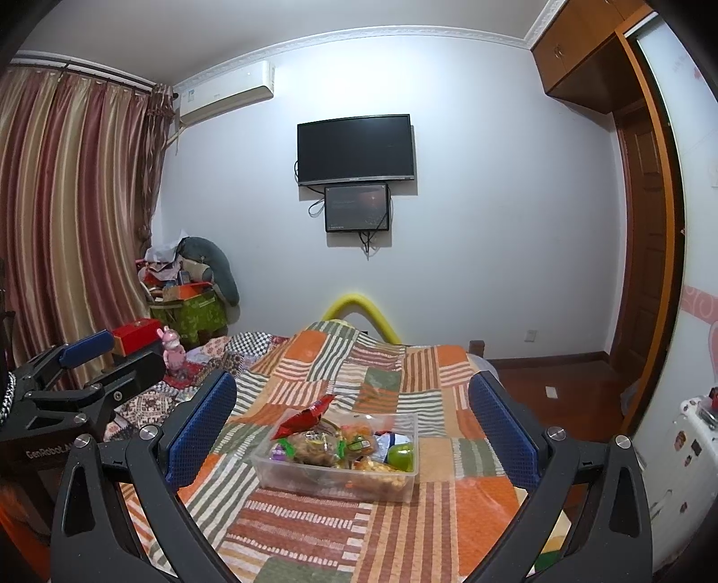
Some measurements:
How far is the spot at (x=274, y=471) to the spot at (x=511, y=415) in m? 0.41
The spot at (x=186, y=238) — depth in m? 1.78
Which one is closer to the lens, the spot at (x=274, y=471) or the spot at (x=343, y=200), in this image? spot at (x=274, y=471)
How far from the camera would you say the spot at (x=451, y=157) is in m? 1.50
How far back from the lens is the spot at (x=307, y=188) in m? 1.71
When you look at this photo, can you tell me which of the two, the spot at (x=511, y=415) or the spot at (x=455, y=93), is positioned farther away from the camera that took it? spot at (x=455, y=93)
what's the real distance the spot at (x=455, y=93) to the spot at (x=186, y=238)
In m, please. 2.16
